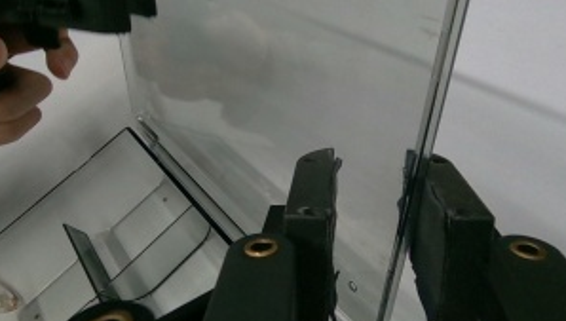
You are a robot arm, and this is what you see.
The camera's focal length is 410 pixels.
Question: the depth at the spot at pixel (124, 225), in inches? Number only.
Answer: 10.2

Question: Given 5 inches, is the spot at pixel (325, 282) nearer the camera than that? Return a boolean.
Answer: true

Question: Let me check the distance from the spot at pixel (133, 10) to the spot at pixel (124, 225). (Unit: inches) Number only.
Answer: 4.9

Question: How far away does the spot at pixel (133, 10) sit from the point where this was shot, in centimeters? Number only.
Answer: 21.1

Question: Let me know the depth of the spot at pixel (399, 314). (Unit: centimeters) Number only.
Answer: 16.5

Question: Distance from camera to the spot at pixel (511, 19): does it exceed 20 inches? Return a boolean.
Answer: false

